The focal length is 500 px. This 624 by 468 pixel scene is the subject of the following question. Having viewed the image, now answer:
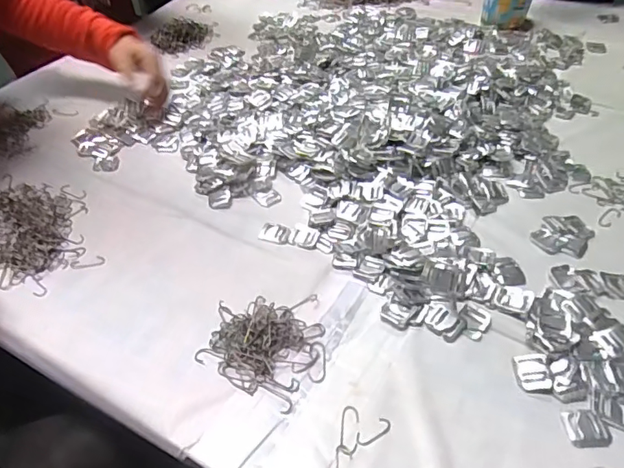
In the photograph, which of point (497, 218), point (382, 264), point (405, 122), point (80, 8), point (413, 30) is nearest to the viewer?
point (382, 264)

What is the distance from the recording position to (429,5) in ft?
3.892

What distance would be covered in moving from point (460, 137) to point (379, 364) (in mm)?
376

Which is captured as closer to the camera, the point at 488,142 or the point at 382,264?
the point at 382,264

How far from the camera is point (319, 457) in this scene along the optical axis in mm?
426

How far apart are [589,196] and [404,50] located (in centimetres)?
46.6

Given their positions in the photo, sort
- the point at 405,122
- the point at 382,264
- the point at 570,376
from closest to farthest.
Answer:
the point at 570,376 → the point at 382,264 → the point at 405,122

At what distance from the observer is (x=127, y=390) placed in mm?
467

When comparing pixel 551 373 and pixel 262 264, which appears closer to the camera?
pixel 551 373

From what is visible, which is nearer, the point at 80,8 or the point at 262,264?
the point at 262,264

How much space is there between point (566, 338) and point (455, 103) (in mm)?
404

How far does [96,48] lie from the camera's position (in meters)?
0.814

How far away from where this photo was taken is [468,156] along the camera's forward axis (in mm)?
712

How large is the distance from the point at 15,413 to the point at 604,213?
0.783 metres

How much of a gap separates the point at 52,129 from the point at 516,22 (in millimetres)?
920

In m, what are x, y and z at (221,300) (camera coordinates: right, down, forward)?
(-0.099, 0.072, 0.543)

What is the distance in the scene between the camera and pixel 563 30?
3.452 ft

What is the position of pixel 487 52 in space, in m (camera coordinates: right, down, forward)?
(0.332, -0.345, 0.987)

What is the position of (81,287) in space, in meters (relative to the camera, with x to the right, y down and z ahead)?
(-0.267, 0.062, 0.566)

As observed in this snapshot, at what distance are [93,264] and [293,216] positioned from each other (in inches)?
9.99

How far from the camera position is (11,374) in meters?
0.617

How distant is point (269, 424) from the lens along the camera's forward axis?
44.6cm

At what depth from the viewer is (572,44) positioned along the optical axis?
1002mm
